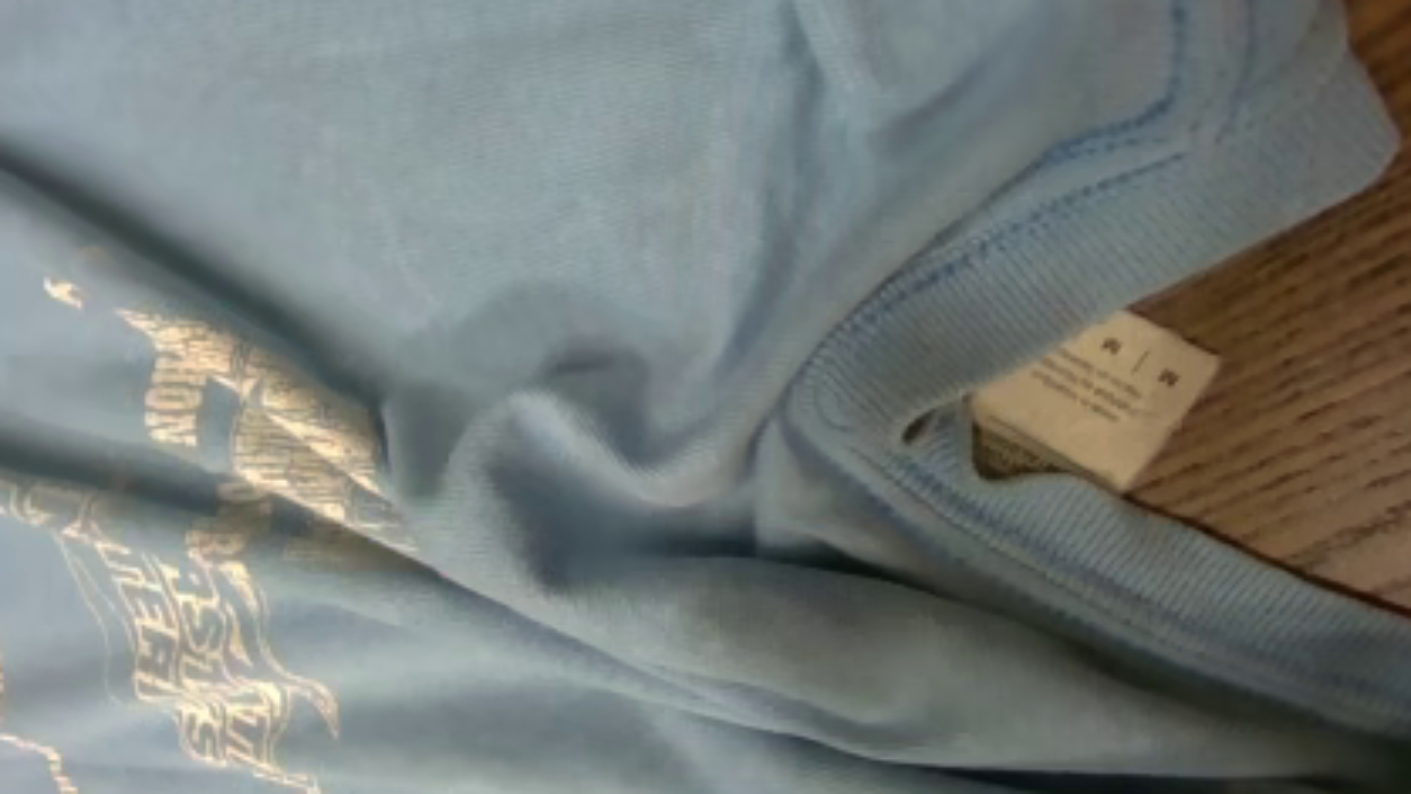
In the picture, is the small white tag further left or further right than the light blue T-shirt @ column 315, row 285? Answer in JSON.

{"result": "right"}

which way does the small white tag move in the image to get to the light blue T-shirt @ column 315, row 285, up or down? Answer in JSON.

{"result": "up"}

